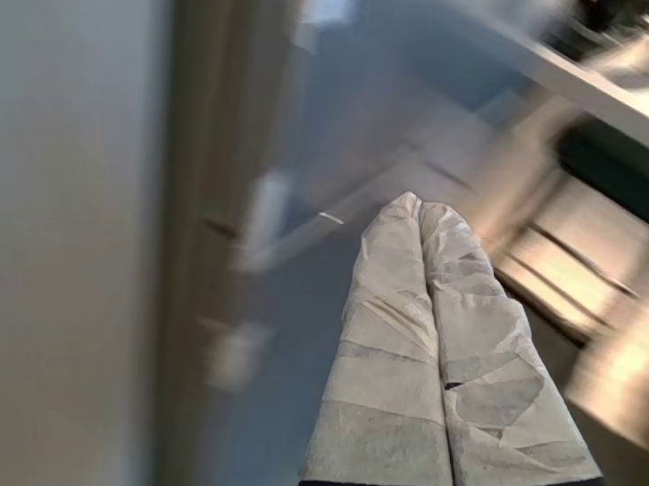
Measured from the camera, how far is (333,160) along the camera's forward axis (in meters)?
0.52

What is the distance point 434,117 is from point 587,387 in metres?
1.24

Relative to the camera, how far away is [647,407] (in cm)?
154.8

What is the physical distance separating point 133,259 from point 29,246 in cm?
11.2

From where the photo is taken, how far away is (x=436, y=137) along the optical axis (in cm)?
71.6

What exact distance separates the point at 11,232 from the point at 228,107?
0.16 metres

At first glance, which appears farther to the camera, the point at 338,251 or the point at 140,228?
the point at 338,251

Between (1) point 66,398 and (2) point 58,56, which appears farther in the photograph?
(1) point 66,398

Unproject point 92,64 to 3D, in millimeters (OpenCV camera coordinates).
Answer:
(-134, -104, 348)

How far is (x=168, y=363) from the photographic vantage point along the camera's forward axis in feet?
2.08

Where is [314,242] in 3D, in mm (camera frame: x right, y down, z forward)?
(-9, -1, 595)

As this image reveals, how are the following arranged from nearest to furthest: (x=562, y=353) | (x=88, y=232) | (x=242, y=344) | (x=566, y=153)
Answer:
(x=88, y=232)
(x=242, y=344)
(x=566, y=153)
(x=562, y=353)

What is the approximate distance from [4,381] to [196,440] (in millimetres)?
307

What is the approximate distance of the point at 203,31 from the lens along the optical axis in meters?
0.39

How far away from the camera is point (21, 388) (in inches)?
18.53

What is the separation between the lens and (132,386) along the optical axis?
0.64 meters

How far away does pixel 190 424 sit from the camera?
0.69 m

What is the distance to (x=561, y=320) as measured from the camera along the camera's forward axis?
1.77m

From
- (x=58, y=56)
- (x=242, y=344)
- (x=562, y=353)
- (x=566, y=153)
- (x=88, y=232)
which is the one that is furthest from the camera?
(x=562, y=353)

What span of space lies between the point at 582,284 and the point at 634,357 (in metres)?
0.31

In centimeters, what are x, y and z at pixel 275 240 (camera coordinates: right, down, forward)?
(-4.2, -0.2, 51.7)

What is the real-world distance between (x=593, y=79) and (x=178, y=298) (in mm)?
731

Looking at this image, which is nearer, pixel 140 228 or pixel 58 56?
pixel 58 56
